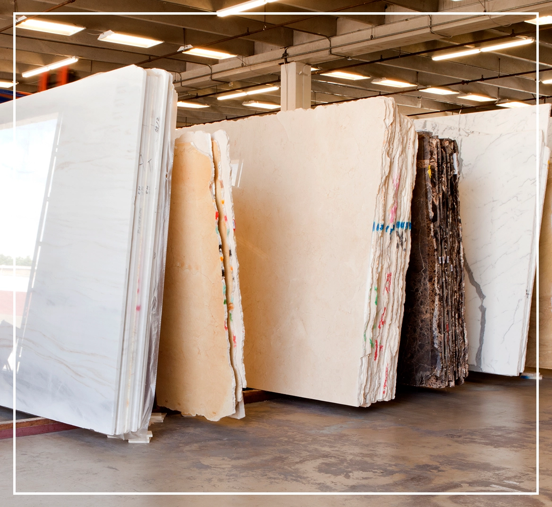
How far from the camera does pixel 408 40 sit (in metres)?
9.27

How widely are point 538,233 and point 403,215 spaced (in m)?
1.46

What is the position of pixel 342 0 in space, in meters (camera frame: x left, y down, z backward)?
(-0.94, -3.57, -9.12)

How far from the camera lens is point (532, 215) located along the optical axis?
510cm

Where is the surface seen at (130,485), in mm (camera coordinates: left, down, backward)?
(628, 1001, -2791)

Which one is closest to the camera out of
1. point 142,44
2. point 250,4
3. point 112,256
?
point 112,256

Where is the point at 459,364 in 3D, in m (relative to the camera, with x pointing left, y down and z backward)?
(-1.35, 0.82, -4.77)

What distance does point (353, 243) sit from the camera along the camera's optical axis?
13.7ft

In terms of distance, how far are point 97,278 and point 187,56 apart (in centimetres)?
941

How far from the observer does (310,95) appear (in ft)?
35.3

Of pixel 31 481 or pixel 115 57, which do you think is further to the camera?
pixel 115 57

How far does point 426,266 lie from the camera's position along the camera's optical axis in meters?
4.61

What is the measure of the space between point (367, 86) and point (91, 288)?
12038 millimetres

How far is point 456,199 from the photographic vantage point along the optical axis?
15.9 feet

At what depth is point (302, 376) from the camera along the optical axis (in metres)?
4.41

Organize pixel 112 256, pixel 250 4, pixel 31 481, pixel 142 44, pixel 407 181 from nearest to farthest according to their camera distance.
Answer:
pixel 31 481, pixel 112 256, pixel 407 181, pixel 250 4, pixel 142 44

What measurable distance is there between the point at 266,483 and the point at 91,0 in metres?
7.74

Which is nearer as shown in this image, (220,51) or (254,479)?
(254,479)

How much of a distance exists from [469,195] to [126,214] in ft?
10.5

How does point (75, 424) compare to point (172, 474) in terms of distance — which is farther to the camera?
point (75, 424)

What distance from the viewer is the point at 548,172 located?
17.9 ft

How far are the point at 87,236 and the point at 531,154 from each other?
3.52m

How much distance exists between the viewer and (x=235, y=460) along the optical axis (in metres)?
3.16
